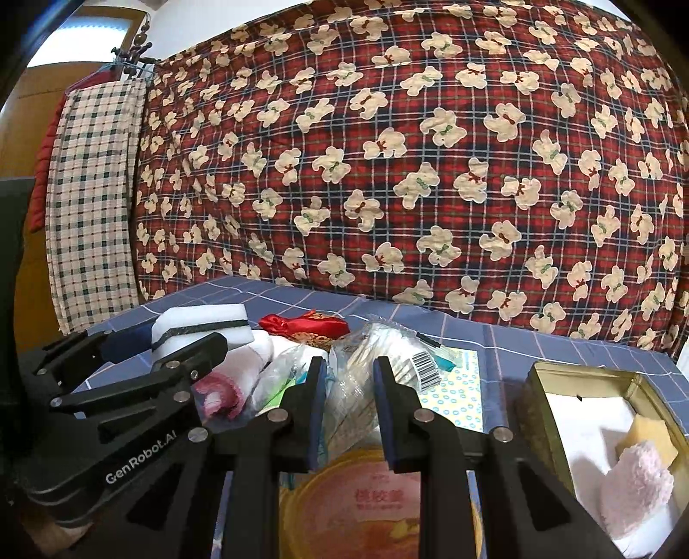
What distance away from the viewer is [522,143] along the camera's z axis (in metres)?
0.311

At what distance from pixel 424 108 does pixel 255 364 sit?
1.470ft

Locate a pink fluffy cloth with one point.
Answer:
(637,482)

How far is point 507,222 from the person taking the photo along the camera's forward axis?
0.371 meters

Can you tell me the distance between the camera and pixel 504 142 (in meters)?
0.322

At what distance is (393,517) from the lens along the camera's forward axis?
9.3 cm

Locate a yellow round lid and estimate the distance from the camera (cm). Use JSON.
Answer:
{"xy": [366, 508], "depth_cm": 9.8}

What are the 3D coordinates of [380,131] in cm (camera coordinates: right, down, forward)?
(5.6, -28.3, 38.8)

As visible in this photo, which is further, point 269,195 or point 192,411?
point 269,195

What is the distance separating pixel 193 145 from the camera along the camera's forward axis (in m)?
0.536

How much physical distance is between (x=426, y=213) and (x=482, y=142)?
0.527 ft

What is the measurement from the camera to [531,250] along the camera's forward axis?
0.373 meters

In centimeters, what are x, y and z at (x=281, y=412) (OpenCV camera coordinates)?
(-2.1, 3.7, 7.8)

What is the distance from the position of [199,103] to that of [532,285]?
0.900 metres

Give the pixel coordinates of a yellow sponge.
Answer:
(650, 434)

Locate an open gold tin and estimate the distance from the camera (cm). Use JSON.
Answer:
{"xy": [534, 387], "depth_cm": 19.3}

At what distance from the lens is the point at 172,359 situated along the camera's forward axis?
0.103 meters

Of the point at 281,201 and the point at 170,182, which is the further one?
the point at 170,182

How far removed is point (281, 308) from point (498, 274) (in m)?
0.391

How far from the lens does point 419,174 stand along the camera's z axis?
392mm

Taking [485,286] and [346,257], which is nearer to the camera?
[485,286]
